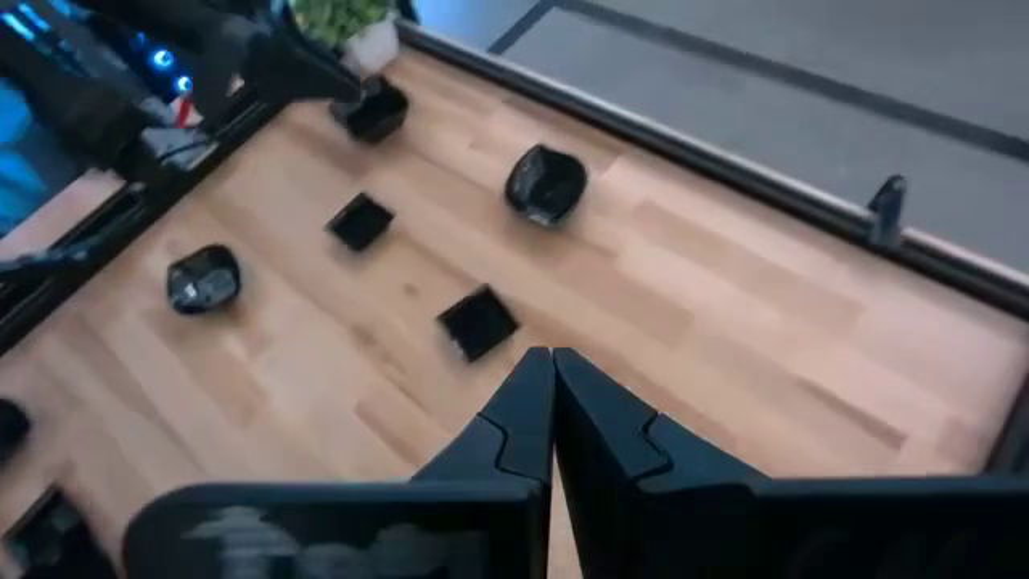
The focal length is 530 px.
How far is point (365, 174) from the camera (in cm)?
64.4
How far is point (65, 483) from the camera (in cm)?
52.2
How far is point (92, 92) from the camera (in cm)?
56.8
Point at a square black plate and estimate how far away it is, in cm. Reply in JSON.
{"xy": [479, 324], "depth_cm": 50.8}
